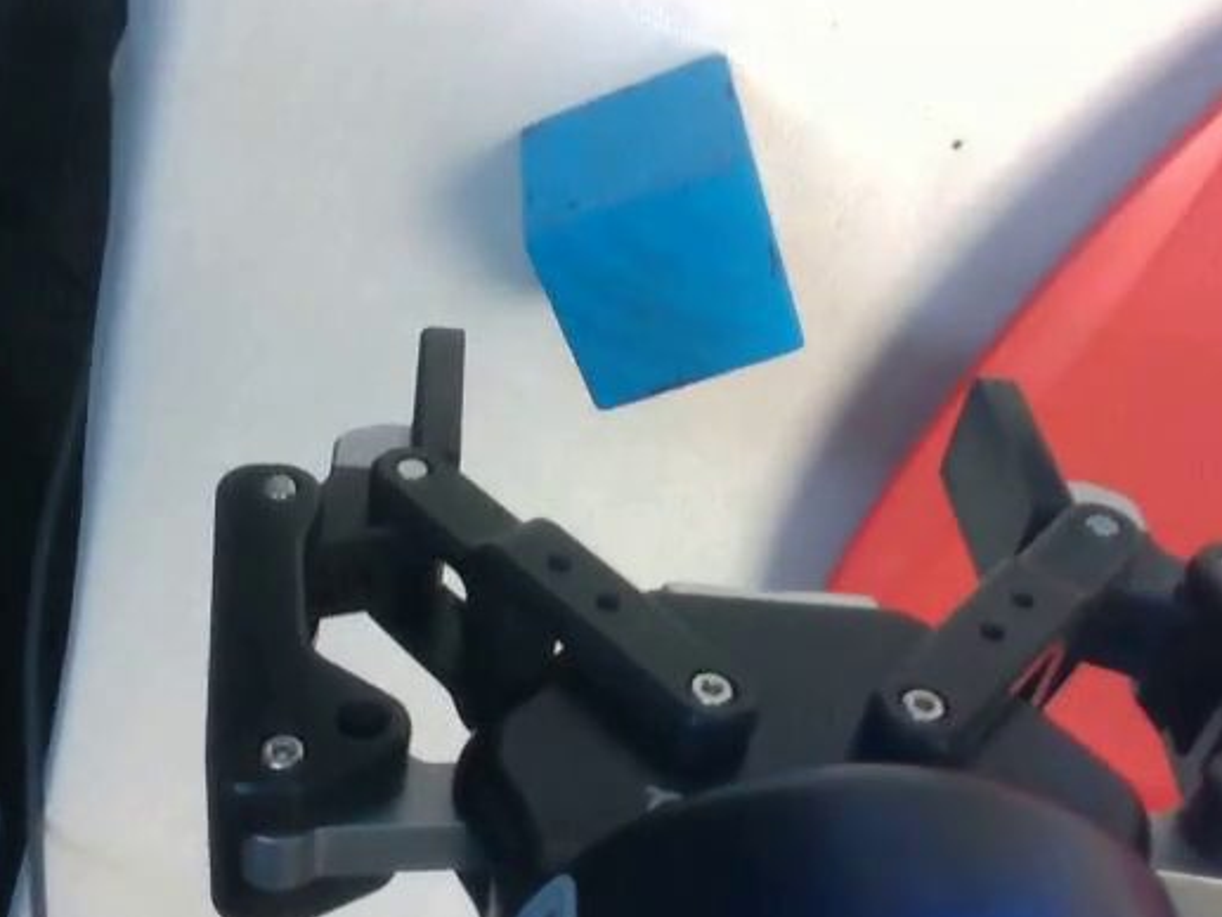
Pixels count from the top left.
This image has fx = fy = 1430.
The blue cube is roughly 0.050 meters across.
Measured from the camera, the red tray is 0.376 meters away.
